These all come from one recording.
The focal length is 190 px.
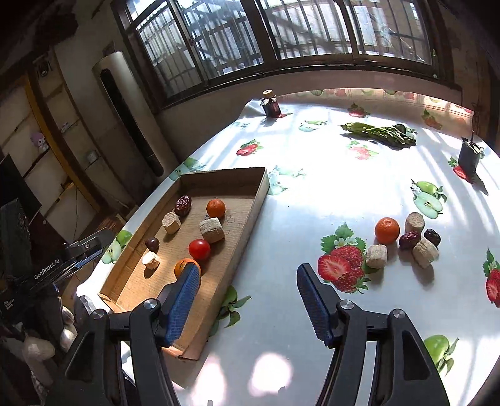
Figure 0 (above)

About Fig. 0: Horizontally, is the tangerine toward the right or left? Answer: right
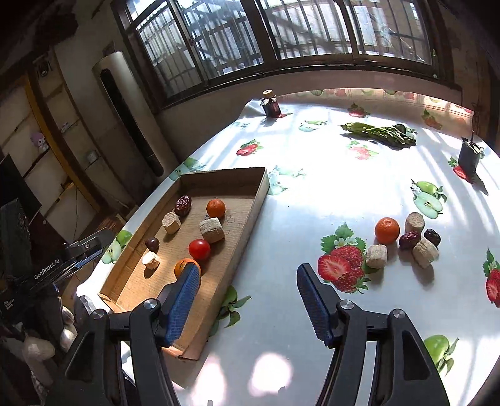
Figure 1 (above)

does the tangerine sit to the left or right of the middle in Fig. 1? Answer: right
